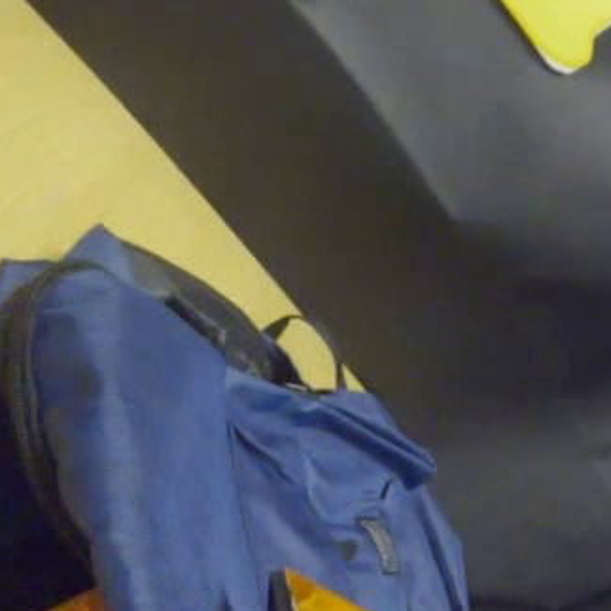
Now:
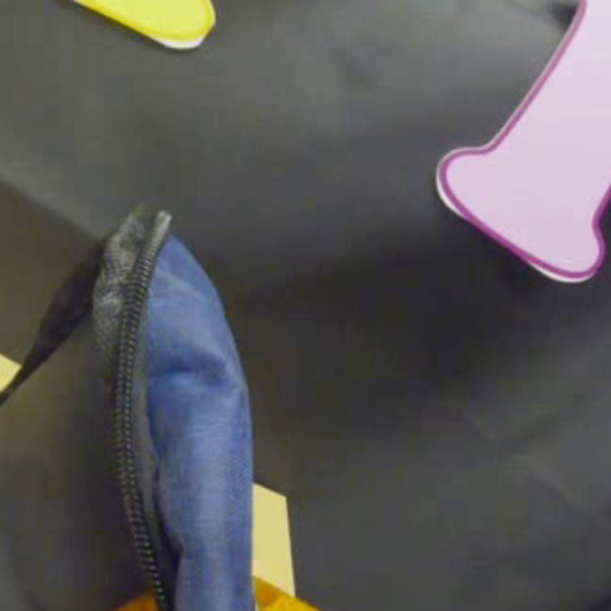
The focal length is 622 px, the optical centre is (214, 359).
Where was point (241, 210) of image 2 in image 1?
[540, 214]
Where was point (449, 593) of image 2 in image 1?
[499, 554]
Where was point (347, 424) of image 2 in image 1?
[509, 399]
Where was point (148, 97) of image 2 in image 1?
[517, 97]
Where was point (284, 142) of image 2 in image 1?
[594, 179]
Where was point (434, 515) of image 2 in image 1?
[526, 488]
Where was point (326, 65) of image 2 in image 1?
out of view
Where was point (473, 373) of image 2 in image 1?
out of view
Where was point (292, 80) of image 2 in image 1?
out of view
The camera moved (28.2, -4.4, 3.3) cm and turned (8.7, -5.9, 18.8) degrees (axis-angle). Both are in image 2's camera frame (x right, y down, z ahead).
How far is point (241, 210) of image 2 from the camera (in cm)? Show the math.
Match in image 1: (540, 214)
Lens distortion: too large to triangulate
Depth by eye ~ 47.5 cm
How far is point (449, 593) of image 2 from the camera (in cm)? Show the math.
Match in image 1: (499, 554)
Lens distortion: too large to triangulate
Depth by eye ~ 60.9 cm
